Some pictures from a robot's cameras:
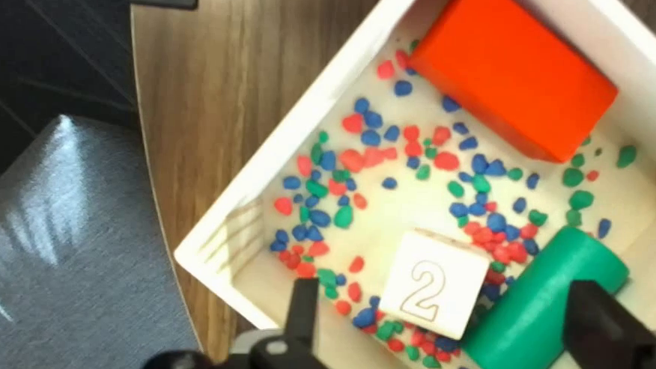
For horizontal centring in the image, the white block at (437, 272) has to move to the left.
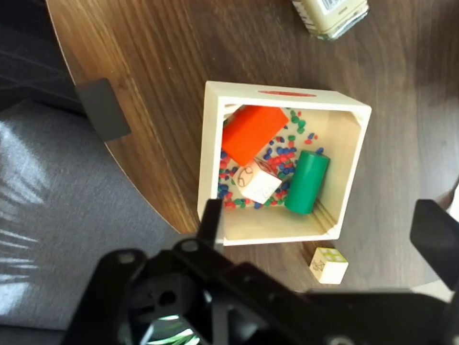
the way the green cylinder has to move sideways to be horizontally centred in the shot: left.
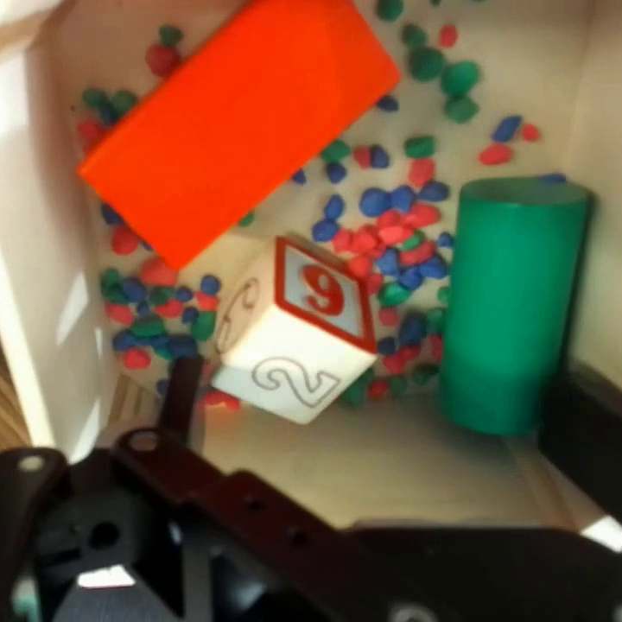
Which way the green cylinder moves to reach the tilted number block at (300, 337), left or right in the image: left.
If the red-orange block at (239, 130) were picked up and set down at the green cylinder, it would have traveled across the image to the right.
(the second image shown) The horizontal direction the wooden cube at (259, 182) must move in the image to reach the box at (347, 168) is right.
